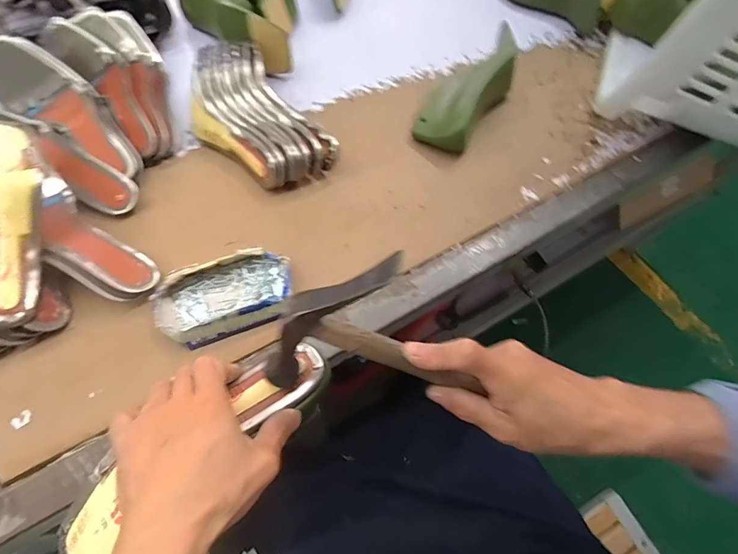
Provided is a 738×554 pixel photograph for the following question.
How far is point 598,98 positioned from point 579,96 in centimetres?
2.6

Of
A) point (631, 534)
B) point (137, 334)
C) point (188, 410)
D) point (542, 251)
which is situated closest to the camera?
point (188, 410)

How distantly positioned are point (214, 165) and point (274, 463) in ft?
1.252

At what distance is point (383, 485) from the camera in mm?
551

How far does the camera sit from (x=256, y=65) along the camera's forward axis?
0.503 metres

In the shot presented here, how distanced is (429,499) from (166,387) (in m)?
0.378

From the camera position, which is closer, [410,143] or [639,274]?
[410,143]

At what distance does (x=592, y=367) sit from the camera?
1224mm

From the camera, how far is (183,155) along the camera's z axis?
20.44 inches

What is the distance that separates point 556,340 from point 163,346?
1.162 meters

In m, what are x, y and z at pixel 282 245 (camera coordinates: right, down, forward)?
(-0.099, -0.036, 0.463)

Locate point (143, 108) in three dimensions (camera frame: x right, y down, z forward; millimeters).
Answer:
(-274, -205, 494)

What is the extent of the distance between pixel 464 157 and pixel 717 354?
1.166m

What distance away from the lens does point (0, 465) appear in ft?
1.145

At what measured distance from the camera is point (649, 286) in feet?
4.403

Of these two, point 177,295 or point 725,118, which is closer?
point 177,295

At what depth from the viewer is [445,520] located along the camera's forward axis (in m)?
0.500

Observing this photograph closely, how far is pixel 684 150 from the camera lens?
1.923ft

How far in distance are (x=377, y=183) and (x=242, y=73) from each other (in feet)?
0.697

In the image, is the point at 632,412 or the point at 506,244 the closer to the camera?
the point at 632,412

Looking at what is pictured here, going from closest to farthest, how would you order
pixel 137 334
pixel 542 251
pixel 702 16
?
pixel 137 334, pixel 702 16, pixel 542 251

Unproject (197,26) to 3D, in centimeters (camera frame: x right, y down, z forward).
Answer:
(-26.6, -38.8, 63.0)

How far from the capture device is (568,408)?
27.2 cm
